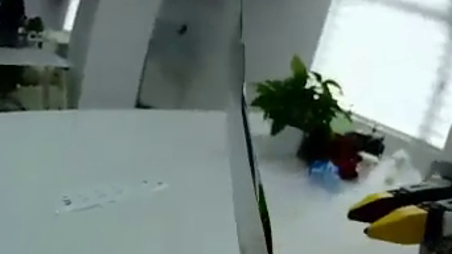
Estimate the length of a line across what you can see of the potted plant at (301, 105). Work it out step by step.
Real span ≈ 32.7 cm
Edge pixels: (270, 79), (334, 133)
Span in pixels = √((334 - 270)² + (133 - 79)²) = 84 px
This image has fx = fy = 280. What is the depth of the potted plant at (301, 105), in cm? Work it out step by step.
Distance from the camera = focal length × real span / span in pixels = 280 × 32.7 / 84 = 109.0 cm
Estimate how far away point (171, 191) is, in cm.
59.6
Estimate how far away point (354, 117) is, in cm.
234.9
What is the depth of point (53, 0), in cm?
359.7
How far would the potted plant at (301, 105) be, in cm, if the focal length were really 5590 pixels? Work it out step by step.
Distance from the camera = focal length × real span / span in pixels = 5590 × 32.7 / 84 = 2176.1 cm
